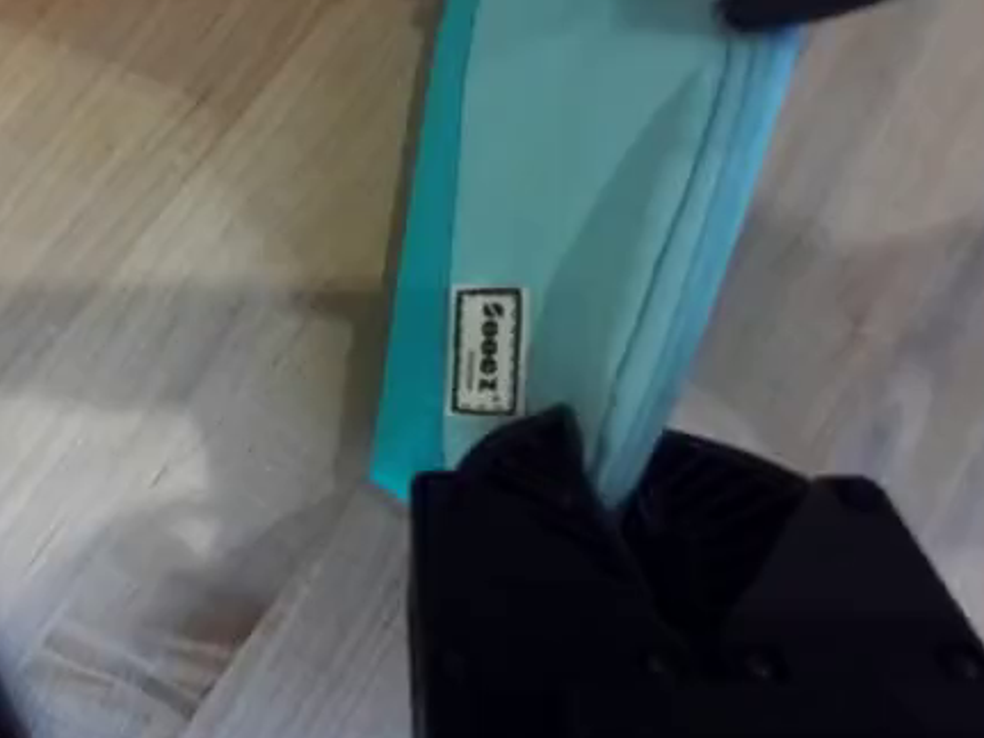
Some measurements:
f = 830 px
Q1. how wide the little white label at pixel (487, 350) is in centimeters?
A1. 1.8 centimeters

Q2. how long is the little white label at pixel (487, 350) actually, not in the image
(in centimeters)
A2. 3.1 centimeters

